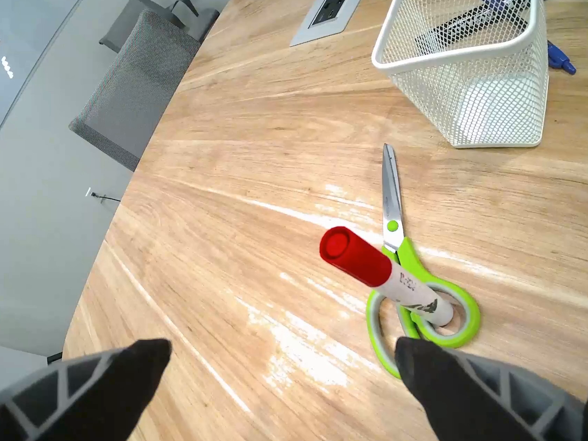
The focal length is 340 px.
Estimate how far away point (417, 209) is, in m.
0.271
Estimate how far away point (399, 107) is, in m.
0.322
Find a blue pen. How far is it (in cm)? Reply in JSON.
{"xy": [504, 9], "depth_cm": 19.7}
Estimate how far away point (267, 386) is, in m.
0.310
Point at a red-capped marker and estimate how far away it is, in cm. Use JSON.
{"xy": [347, 250], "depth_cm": 13.6}
